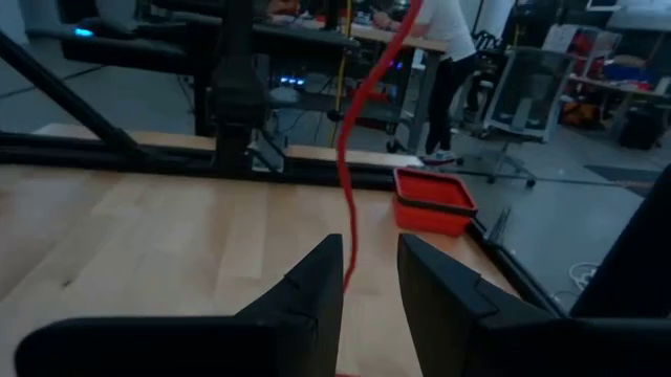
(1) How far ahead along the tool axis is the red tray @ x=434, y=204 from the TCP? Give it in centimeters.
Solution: 33.1 centimeters.
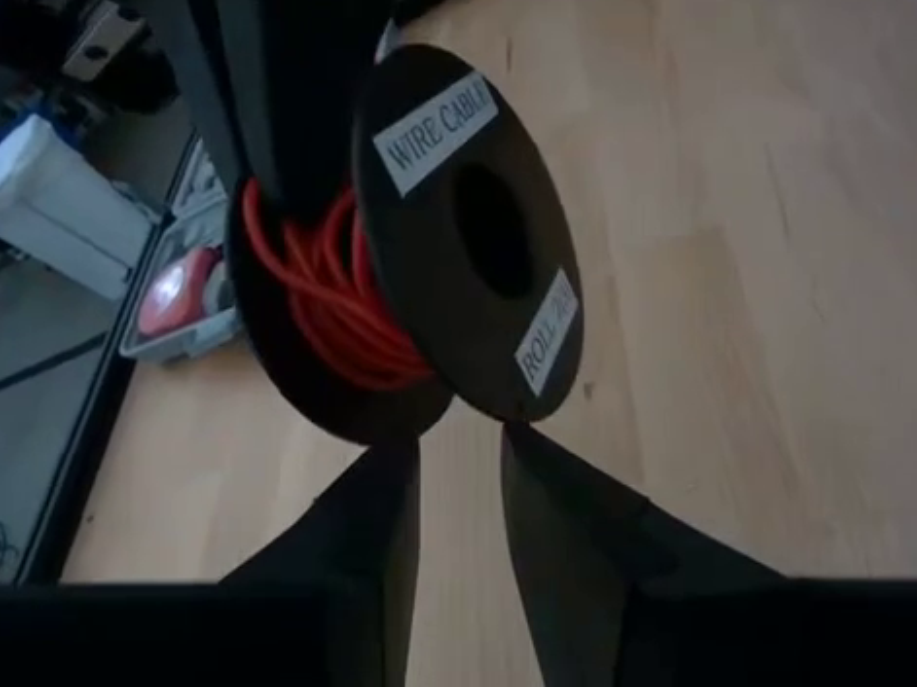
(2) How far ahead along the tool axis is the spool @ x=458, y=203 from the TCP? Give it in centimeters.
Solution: 1.5 centimeters.
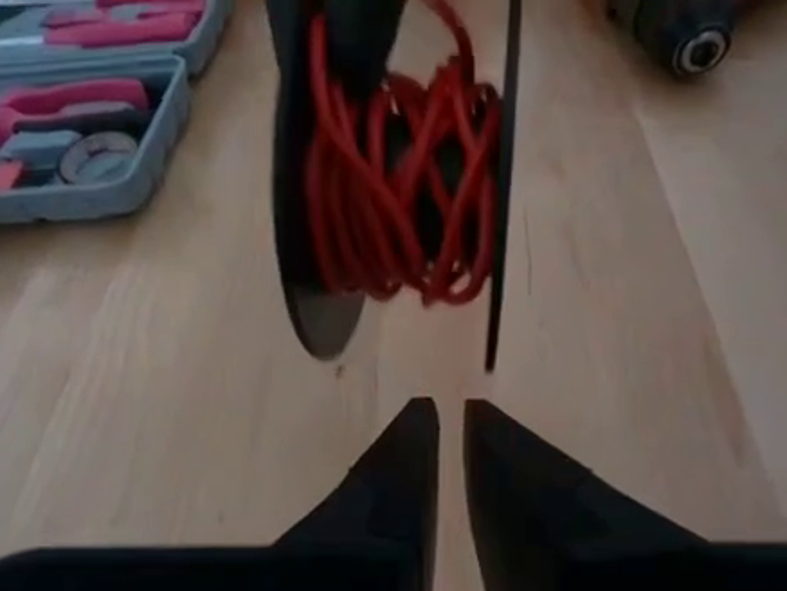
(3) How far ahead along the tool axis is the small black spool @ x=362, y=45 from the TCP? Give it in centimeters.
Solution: 0.7 centimeters.
